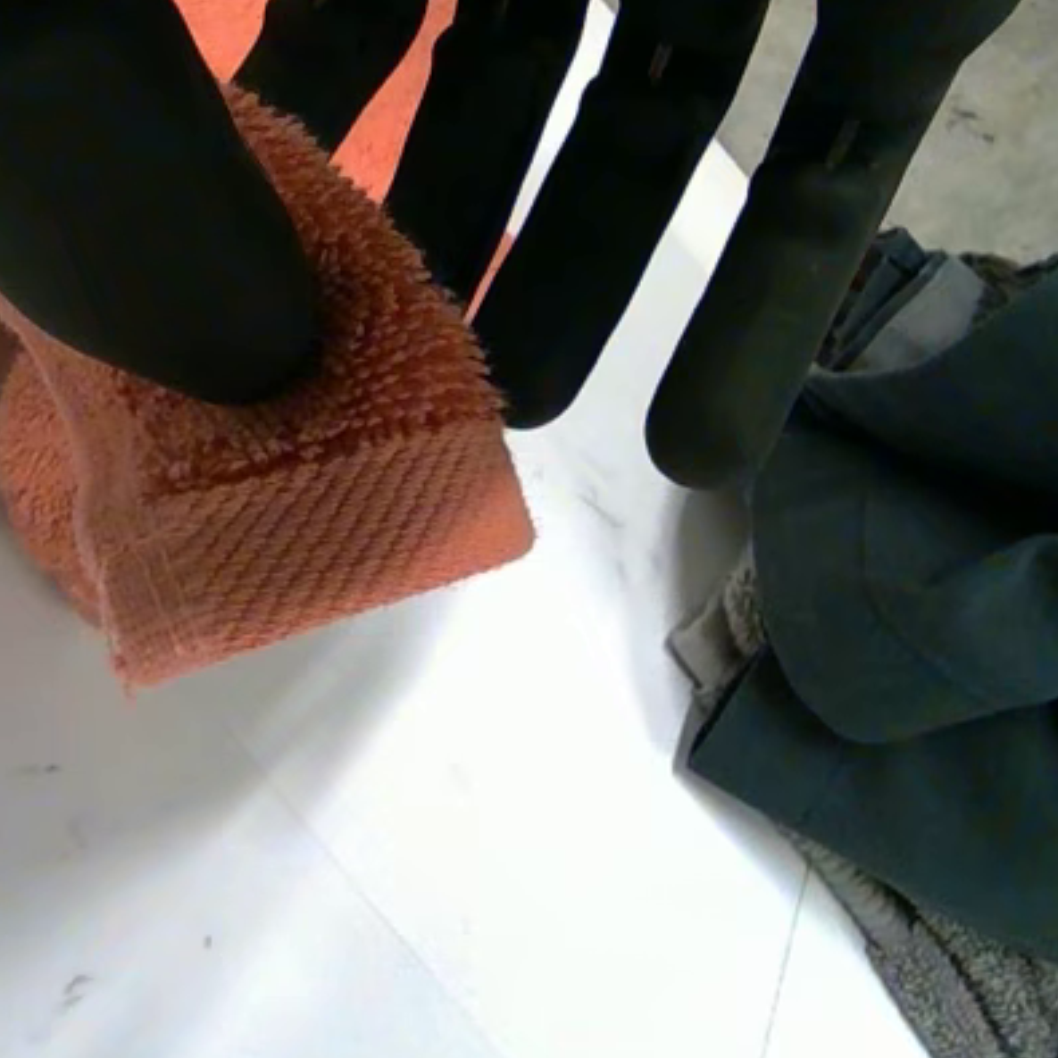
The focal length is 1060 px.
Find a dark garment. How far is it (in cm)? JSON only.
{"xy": [984, 598], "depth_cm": 22.2}
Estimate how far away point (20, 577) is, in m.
0.191
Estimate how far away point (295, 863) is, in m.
0.197
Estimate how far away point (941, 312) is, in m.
0.289
